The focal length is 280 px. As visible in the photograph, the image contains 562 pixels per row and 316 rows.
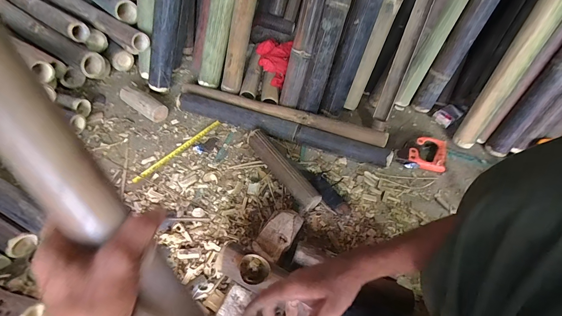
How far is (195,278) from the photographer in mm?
578

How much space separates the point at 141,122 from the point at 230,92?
0.940ft

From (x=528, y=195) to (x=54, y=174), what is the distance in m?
0.345

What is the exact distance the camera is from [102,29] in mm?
850

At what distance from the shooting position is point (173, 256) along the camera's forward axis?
1.989ft

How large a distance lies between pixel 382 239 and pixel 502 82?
51.9 centimetres

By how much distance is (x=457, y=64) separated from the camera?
813mm

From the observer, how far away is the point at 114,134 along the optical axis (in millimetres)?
806

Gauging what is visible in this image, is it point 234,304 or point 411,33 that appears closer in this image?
point 234,304

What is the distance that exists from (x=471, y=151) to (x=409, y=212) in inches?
13.81

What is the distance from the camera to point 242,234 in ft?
2.141

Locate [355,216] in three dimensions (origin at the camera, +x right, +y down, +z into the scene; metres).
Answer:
(0.189, 0.149, 0.704)

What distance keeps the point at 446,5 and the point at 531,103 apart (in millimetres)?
341

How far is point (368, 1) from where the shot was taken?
72.2 cm

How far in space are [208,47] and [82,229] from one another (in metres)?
0.737

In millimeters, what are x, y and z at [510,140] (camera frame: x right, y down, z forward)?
(663, -50, 803)

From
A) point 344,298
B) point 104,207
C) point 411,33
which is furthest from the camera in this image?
point 411,33

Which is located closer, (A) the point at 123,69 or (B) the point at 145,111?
(B) the point at 145,111

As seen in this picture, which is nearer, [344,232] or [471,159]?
[344,232]

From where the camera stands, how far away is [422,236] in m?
0.383

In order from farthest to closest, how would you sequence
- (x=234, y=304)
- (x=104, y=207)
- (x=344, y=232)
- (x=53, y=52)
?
1. (x=53, y=52)
2. (x=344, y=232)
3. (x=234, y=304)
4. (x=104, y=207)

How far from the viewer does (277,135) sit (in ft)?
2.661

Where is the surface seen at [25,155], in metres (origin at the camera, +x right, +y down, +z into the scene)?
(-0.199, -0.002, 0.216)
